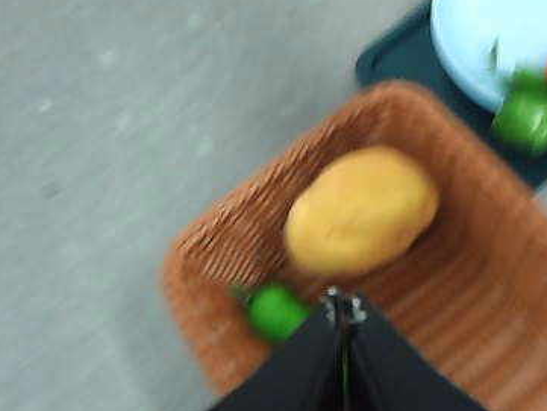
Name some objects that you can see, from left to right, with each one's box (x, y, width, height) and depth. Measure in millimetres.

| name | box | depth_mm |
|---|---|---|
| green pepper | [230, 282, 81, 62] | 406 |
| yellow potato | [285, 146, 154, 130] | 387 |

